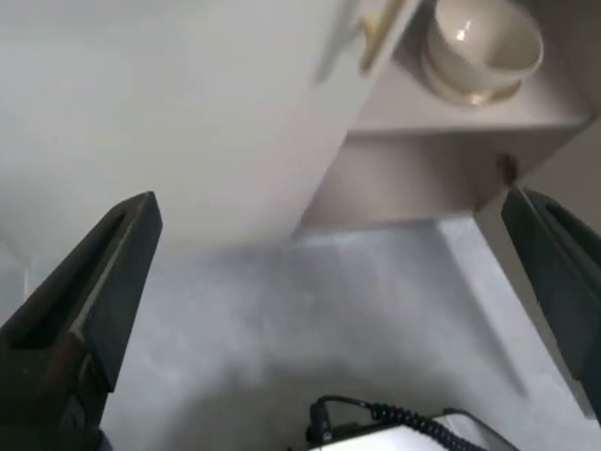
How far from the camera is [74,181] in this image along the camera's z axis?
47.6 cm

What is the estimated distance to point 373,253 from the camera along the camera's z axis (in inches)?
36.99

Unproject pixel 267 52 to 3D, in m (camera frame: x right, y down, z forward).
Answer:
(-0.026, -0.137, 0.364)

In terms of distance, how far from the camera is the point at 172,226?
24.98 inches

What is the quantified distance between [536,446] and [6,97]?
3.213 feet

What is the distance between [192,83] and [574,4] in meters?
0.604

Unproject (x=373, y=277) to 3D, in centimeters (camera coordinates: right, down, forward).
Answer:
(14.4, 10.2, 92.0)

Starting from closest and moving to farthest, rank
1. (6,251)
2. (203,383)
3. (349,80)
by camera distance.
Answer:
(349,80), (6,251), (203,383)

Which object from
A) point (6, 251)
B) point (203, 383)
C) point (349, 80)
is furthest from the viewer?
point (203, 383)

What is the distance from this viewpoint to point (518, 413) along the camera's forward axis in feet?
2.884

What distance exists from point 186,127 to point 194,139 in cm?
2.2

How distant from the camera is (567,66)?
2.249 feet

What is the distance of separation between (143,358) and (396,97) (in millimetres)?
562

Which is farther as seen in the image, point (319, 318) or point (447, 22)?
point (319, 318)

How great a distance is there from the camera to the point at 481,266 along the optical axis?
0.991 m

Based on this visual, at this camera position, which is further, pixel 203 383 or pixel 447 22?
pixel 203 383

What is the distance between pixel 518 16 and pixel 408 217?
372mm

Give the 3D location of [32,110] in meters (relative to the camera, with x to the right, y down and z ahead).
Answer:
(-0.214, -0.092, 0.365)

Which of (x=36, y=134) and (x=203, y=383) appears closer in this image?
(x=36, y=134)

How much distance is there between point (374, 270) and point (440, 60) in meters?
0.455

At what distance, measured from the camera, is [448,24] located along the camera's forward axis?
615 mm

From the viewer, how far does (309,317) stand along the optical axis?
2.804 feet

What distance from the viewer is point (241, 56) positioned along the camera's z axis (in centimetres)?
36.1
